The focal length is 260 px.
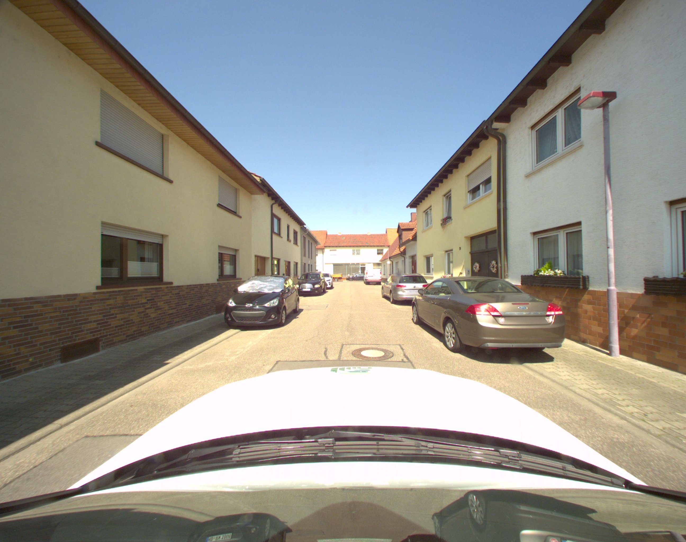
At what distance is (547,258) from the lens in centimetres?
645

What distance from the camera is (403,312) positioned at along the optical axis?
9.80 metres

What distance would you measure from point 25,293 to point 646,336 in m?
9.75

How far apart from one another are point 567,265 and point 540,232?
39.8 inches

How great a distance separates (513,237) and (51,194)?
1035 centimetres

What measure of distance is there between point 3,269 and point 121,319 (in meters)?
2.13

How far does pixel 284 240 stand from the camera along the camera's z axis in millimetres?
19395

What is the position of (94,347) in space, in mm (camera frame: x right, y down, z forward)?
(-4898, 1487, 4970)

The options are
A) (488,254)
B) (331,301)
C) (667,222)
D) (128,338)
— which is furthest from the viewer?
(331,301)

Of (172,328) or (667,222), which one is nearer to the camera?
(667,222)

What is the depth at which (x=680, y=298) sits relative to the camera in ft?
12.1

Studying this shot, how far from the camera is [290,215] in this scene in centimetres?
2075

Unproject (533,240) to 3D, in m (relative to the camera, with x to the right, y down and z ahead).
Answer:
(5.00, -0.77, 6.90)

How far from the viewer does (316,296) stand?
56.1 feet

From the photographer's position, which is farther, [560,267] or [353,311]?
[353,311]

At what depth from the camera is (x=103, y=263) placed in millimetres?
5140

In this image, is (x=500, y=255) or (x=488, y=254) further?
(x=488, y=254)

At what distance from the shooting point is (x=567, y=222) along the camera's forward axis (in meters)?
5.65

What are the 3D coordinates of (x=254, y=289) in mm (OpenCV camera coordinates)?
(-2920, 605, 8028)

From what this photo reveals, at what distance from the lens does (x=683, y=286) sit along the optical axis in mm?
3560

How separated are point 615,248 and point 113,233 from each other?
392 inches

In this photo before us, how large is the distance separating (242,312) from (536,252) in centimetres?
812

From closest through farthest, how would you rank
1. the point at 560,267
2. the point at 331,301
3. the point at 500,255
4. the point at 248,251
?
the point at 560,267, the point at 500,255, the point at 248,251, the point at 331,301
